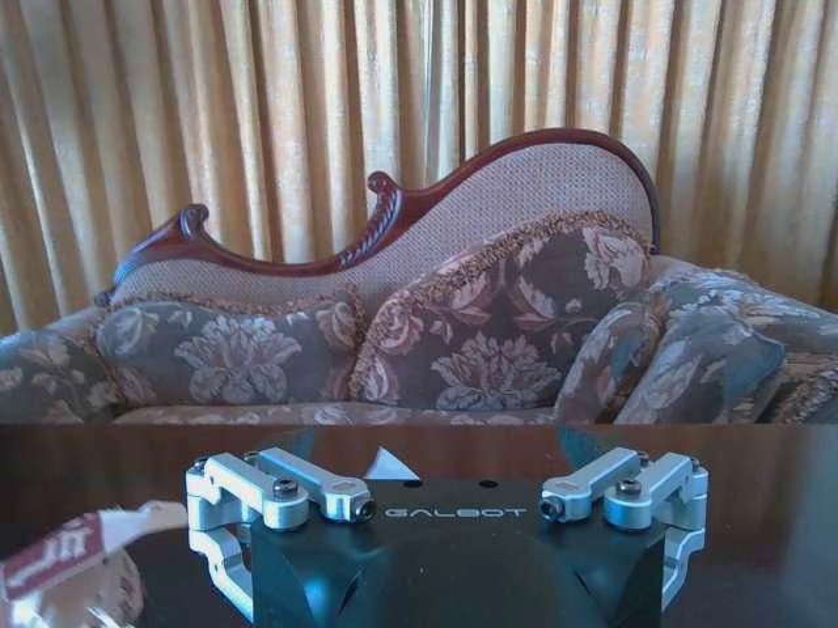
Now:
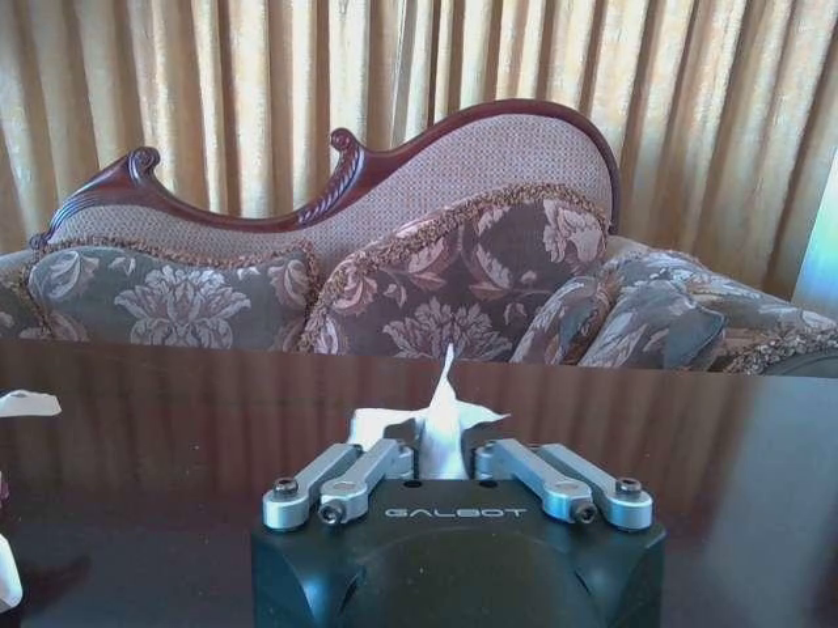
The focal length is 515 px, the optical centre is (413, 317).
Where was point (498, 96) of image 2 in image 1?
[527, 126]
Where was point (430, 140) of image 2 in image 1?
[464, 176]
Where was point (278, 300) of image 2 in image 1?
[327, 342]
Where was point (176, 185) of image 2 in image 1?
[222, 235]
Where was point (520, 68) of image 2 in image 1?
[547, 96]
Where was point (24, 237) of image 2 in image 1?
[88, 294]
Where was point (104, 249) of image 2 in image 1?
[163, 304]
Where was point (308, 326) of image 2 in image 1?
[357, 367]
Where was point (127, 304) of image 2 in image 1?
[186, 355]
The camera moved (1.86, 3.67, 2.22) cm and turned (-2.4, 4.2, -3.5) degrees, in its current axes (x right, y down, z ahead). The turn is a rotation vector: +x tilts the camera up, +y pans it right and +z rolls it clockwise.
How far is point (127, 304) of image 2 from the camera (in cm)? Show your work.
In image 1: (186, 355)
Lens distortion: small
Without the rotation = (186, 355) rotated by (2.4, -4.2, 3.5) degrees = (138, 319)
Disparity in y = 319 - 304 = 15 px
Pixels from centre = 319 - 317 = 2 px
Depth = (focal length * move down - pixels from centre * move ahead) / disparity = (515 * 3.67 - 2 * 2.22) / 15 = (1890.05 - 4.44) / 15 = 1885.61 / 15 = 125.7 cm
